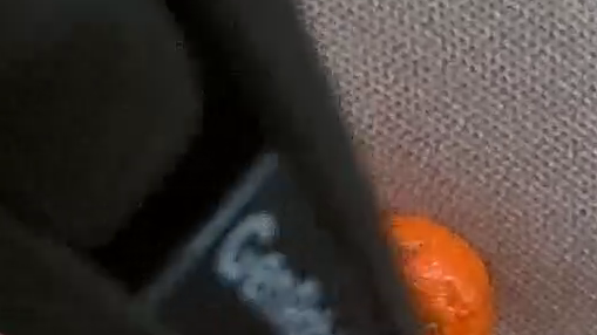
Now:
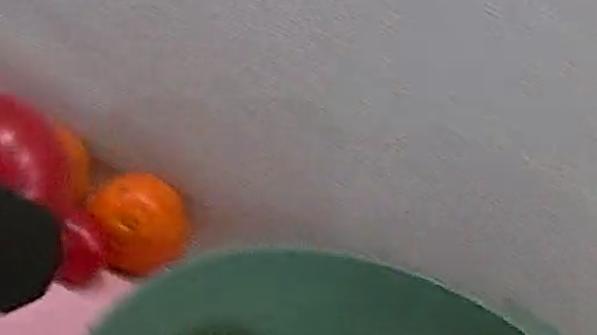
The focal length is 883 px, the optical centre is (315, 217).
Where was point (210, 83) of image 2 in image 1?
[573, 55]
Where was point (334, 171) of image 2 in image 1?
out of view
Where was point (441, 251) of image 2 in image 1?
out of view
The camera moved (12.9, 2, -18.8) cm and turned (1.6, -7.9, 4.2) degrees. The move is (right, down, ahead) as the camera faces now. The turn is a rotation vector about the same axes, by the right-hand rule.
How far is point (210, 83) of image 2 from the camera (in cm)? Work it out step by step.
Same point in image 1: (573, 55)
Lens distortion: too large to triangulate
Depth ≈ 37.5 cm
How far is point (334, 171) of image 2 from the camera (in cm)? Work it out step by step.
Same point in image 1: out of view, so can't triangulate
Depth ≈ 37.1 cm
